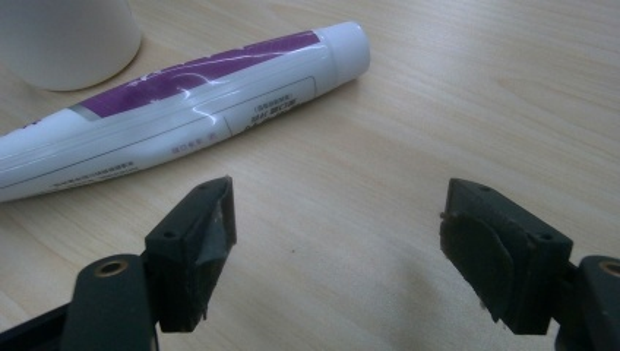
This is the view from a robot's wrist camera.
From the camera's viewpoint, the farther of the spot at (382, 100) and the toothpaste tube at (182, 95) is the spot at (382, 100).
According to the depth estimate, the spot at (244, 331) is 4.4 inches from the camera.
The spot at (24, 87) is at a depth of 7.0 inches.
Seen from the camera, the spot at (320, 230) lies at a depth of 5.1 inches.
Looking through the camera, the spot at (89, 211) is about 5.4 inches away.
